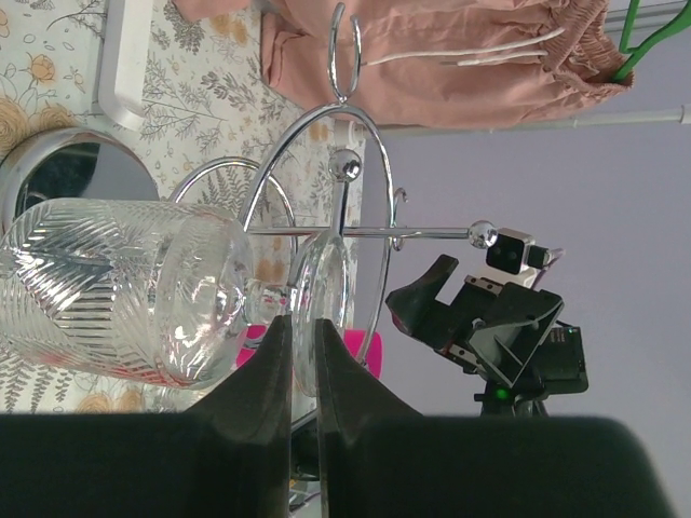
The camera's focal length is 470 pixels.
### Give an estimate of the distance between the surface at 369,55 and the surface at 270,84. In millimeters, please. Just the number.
131

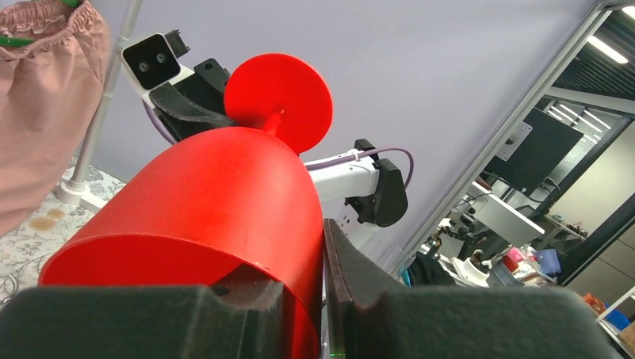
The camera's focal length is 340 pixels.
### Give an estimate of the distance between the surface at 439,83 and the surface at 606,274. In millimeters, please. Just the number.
4144

